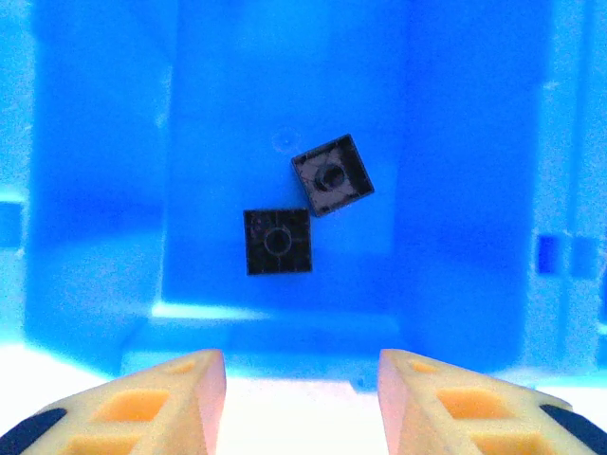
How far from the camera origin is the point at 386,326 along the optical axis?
202 millimetres

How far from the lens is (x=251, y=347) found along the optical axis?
0.161m

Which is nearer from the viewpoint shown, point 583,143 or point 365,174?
point 583,143

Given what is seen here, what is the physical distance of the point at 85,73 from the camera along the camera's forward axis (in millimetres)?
114

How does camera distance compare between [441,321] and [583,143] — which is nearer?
[583,143]

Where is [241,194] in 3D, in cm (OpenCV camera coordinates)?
(-3.0, -1.8, 20.1)

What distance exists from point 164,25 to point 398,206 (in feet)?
0.494

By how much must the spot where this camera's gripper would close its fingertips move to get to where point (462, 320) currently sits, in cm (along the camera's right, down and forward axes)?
(5.7, -0.3, 3.8)

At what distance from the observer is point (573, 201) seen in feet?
0.327

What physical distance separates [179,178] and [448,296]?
14.3 cm

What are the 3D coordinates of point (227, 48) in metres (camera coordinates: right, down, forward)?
(-0.038, -0.096, 0.197)

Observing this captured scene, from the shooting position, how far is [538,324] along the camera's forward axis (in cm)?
10.0

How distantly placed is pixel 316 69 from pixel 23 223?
0.521ft

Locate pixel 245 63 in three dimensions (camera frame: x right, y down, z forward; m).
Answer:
(-0.028, -0.089, 0.198)

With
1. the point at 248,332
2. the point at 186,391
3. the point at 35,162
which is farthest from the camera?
the point at 248,332

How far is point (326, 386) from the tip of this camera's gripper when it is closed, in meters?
0.132

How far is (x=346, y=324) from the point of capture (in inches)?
7.92

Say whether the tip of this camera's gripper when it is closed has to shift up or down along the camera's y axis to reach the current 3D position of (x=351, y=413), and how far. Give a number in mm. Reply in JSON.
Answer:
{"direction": "down", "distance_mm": 71}

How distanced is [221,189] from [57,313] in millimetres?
108

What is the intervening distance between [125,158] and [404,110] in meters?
0.144

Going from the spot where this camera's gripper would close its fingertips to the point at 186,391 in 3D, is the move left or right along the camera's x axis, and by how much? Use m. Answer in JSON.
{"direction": "left", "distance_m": 0.021}

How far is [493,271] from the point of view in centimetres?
11.6

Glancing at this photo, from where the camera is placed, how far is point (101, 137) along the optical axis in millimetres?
126

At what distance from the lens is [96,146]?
0.404 feet

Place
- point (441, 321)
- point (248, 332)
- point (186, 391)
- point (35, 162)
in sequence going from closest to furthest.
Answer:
point (186, 391) < point (35, 162) < point (441, 321) < point (248, 332)

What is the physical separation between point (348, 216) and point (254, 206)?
52 mm
